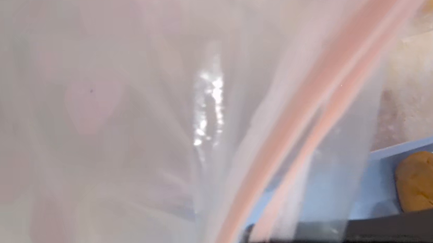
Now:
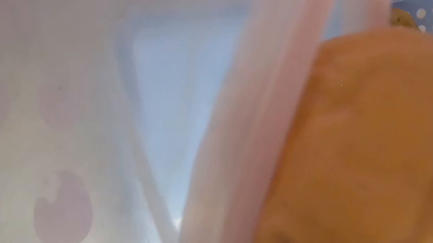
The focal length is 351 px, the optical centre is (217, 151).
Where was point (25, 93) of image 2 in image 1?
out of view
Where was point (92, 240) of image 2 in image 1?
out of view
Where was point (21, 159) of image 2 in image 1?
out of view
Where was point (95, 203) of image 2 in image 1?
out of view
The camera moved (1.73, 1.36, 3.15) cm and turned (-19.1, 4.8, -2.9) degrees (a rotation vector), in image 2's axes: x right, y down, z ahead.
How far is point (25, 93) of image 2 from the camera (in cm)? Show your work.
Same point in image 1: out of view, so can't triangulate
Estimated depth ≈ 20.4 cm
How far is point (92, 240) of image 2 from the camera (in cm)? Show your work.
Same point in image 1: out of view, so can't triangulate
Estimated depth ≈ 23.4 cm
